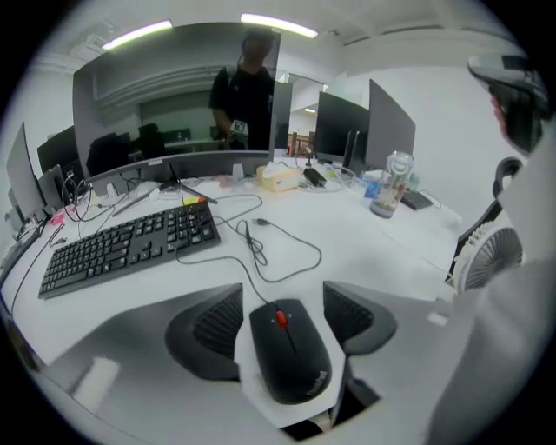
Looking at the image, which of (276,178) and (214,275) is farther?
(276,178)

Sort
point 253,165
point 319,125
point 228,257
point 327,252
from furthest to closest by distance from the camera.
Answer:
point 319,125 → point 253,165 → point 327,252 → point 228,257

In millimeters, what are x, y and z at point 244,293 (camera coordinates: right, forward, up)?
(-41, 138, -83)

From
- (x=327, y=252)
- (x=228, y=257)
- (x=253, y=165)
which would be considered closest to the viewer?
(x=228, y=257)

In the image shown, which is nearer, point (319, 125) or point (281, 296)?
point (281, 296)

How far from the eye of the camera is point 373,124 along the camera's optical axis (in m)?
0.382

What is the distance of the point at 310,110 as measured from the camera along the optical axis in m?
2.671

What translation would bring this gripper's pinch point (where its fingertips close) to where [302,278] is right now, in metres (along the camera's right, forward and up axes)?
(0.022, 0.052, -0.021)

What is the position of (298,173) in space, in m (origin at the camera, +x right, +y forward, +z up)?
(0.059, 0.401, 0.153)

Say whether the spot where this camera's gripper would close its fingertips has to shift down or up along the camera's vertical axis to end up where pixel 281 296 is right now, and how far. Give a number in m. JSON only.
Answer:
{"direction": "down", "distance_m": 0.034}

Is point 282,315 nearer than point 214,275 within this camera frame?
Yes

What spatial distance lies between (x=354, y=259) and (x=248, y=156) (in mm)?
339

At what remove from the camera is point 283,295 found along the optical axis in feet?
0.459

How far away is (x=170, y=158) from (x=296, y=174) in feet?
1.166

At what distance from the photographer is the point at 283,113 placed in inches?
21.84

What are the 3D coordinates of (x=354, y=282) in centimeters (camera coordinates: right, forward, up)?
(10.3, 15.9, -8.5)

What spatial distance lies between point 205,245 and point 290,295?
0.446ft

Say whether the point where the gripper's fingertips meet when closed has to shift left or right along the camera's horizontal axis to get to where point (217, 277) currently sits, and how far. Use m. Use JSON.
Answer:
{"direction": "left", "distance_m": 0.086}

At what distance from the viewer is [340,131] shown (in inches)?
25.87

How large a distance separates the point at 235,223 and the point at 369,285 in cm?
24.6

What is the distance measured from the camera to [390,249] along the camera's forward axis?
21.8 centimetres

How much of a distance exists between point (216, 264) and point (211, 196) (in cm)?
22.1

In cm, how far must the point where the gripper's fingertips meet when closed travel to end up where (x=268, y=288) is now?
5.1

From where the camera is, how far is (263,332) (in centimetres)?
9.0

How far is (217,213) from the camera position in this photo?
0.269 meters

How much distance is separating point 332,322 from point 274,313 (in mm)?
53

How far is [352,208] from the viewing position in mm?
353
